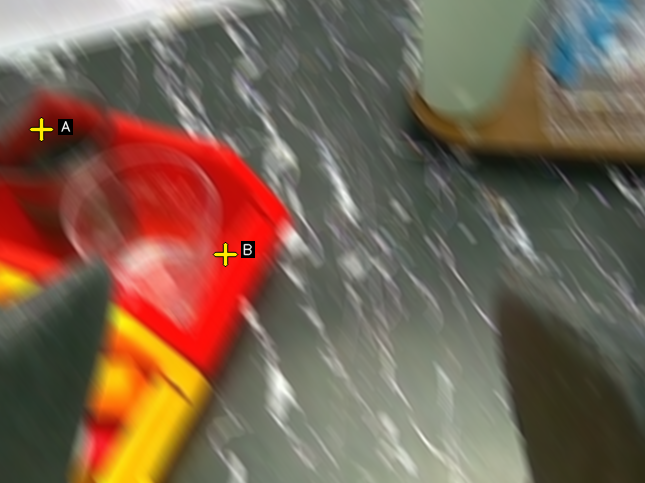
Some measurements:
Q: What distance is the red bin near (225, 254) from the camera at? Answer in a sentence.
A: That's 42.8 centimeters.
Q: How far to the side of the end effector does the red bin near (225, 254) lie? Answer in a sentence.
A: My estimate is 5.0 centimeters left.
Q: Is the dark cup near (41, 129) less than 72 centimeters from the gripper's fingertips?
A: Yep.
